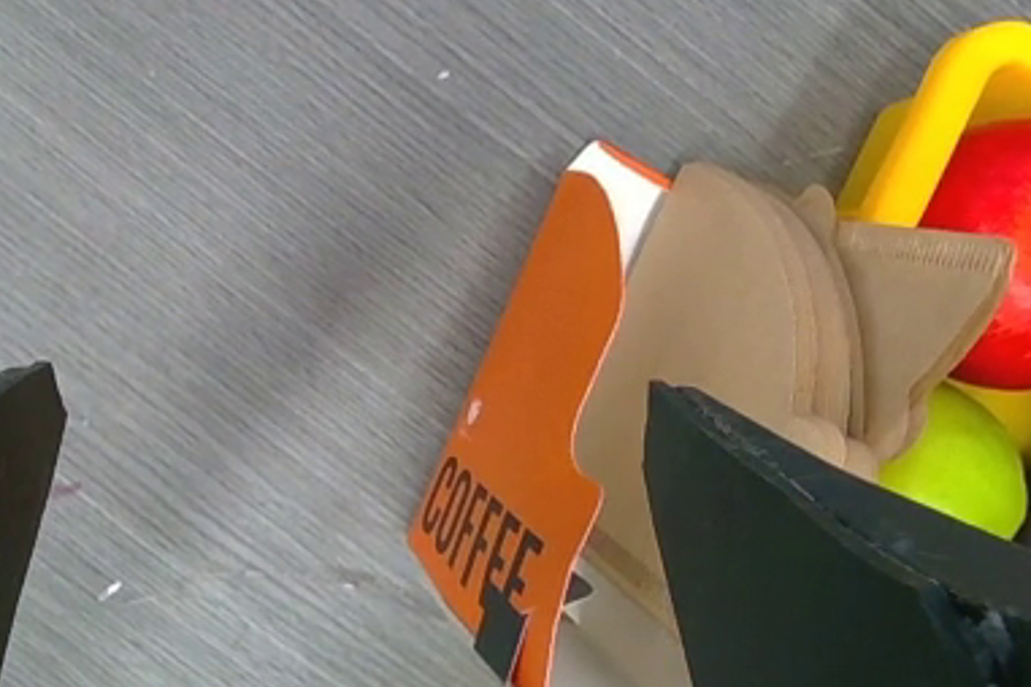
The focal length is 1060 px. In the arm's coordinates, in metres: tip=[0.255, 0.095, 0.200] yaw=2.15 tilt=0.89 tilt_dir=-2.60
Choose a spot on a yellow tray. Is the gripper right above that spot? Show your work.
Yellow tray: at (999, 71)
Where the gripper would land: (325, 338)
Offset right in the picture ≈ 0.181 m
Offset up in the picture ≈ 0.076 m
Picture right, in the arm's axes = (cos(yaw), sin(yaw)) = (cos(2.15), sin(2.15)) = (-0.547, 0.837)
Picture up, in the arm's axes = (-sin(yaw), cos(yaw)) = (-0.837, -0.547)
Move = offset right · picture right + offset up · picture up = 0.181 · (-0.547, 0.837) + 0.076 · (-0.837, -0.547) = (-0.163, 0.110) m
Target = tip + move = (0.255, 0.095) + (-0.163, 0.110) = (0.092, 0.205) m
Distance to move = √((-0.163)² + 0.110²) = 0.197 m
Lined up (within 0.02 m)? 0.197 ≥ 0.02, so no
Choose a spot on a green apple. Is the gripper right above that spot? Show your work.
Green apple: at (964, 471)
Where the gripper would land: (325, 338)
Offset right in the picture ≈ 0.168 m
Offset up in the picture ≈ -0.031 m
Picture right, in the arm's axes = (cos(yaw), sin(yaw)) = (cos(2.15), sin(2.15)) = (-0.547, 0.837)
Picture up, in the arm's axes = (-sin(yaw), cos(yaw)) = (-0.837, -0.547)
Move = offset right · picture right + offset up · picture up = 0.168 · (-0.547, 0.837) + (-0.031) · (-0.837, -0.547) = (-0.066, 0.158) m
Target = tip + move = (0.255, 0.095) + (-0.066, 0.158) = (0.189, 0.253) m
Distance to move = √((-0.066)² + 0.158²) = 0.171 m
Lined up (within 0.02 m)? 0.171 ≥ 0.02, so no
